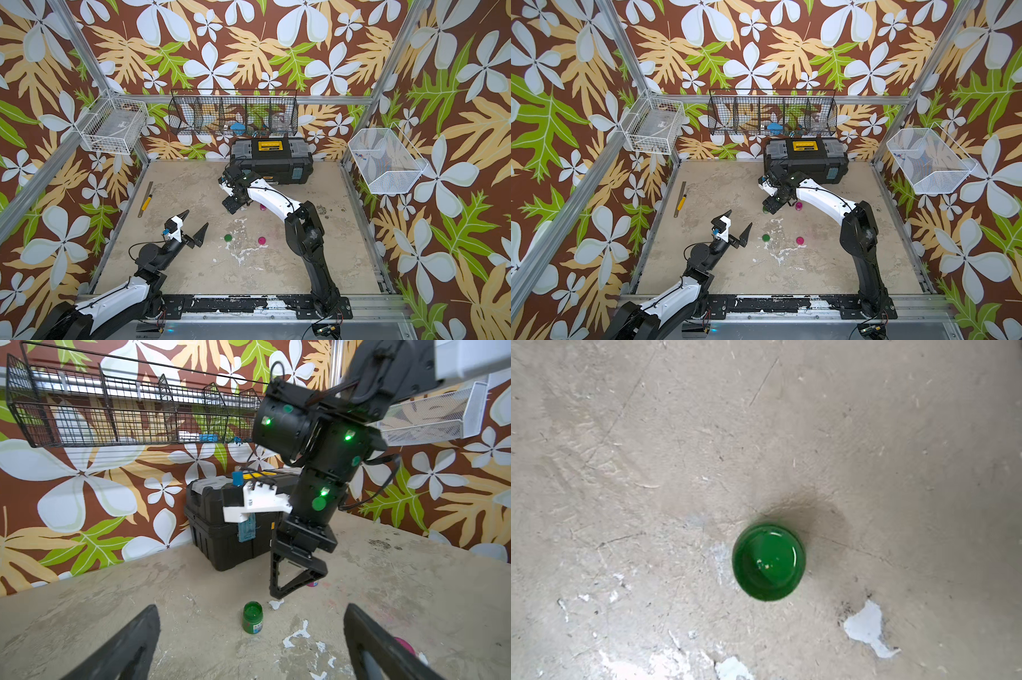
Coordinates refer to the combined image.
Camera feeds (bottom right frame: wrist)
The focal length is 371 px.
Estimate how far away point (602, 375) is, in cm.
18.2
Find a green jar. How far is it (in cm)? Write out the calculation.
Position in the image: (767, 562)
Edges: (752, 596), (783, 525)
Size in pixels = sqrt((783 - 752)^2 + (596 - 525)^2) = 77 px
True size: about 3.1 cm
Depth = focal length * true size / size in pixels = 371 * 3.1 / 77 = 14.9 cm
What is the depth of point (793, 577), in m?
0.154
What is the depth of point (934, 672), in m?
0.192
